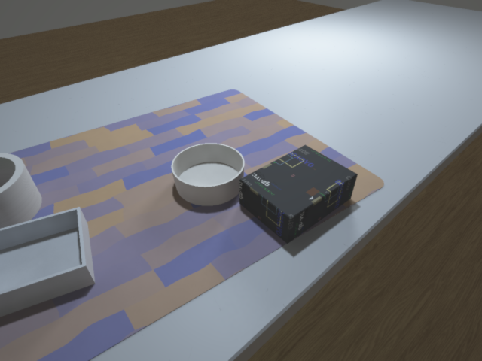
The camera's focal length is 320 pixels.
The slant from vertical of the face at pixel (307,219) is 0 degrees.
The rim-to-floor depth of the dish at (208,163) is 3 centimetres.
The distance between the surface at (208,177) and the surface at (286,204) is 12 centimetres.
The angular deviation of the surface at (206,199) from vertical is 5 degrees.
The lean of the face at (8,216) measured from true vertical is 0 degrees.
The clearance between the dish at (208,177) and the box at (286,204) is 1 centimetre.
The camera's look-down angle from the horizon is 40 degrees.
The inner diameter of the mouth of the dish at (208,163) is 8 centimetres.
